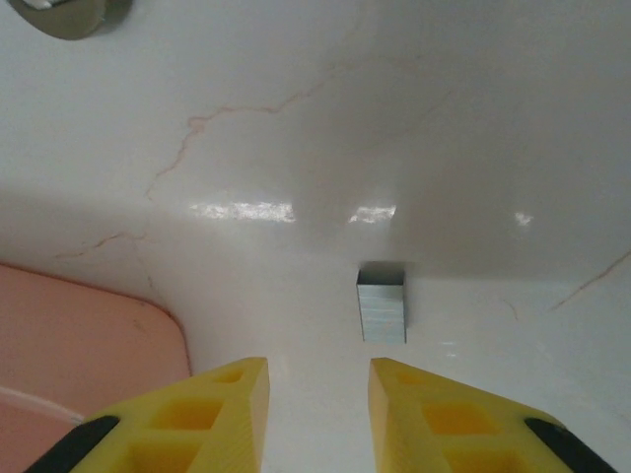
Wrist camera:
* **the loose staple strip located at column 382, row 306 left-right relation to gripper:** right
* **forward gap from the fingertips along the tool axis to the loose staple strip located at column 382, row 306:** 0.020 meters
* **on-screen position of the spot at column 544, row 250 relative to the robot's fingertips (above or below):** above
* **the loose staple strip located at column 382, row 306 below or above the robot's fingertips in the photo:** above
